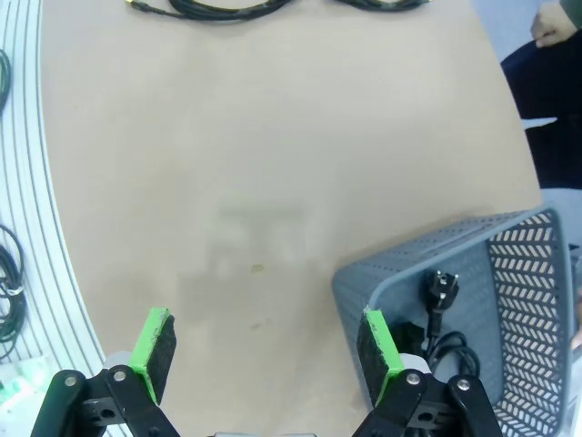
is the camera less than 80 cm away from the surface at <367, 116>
yes
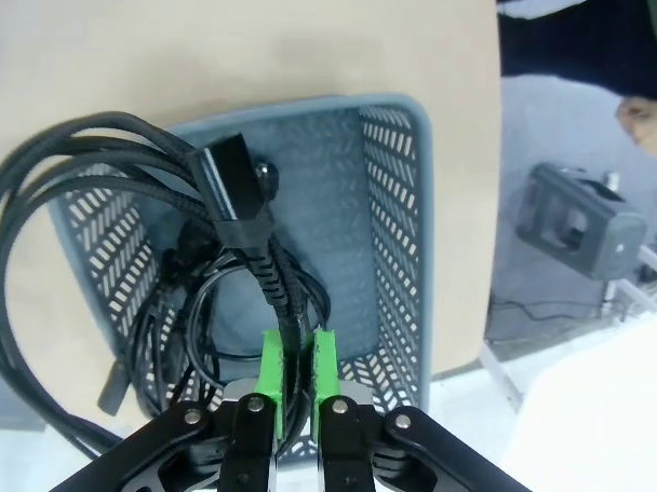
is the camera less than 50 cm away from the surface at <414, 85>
yes
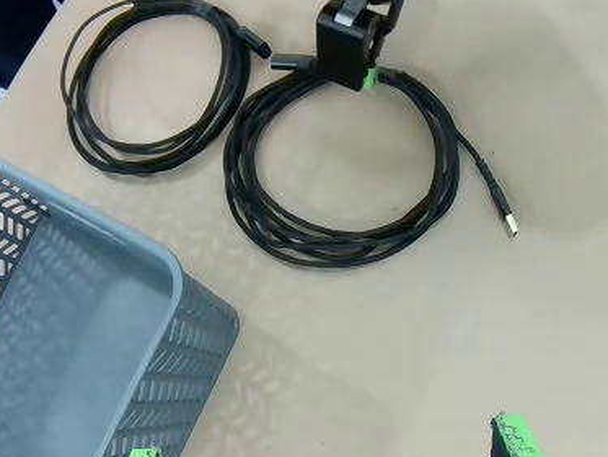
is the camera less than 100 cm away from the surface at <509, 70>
yes
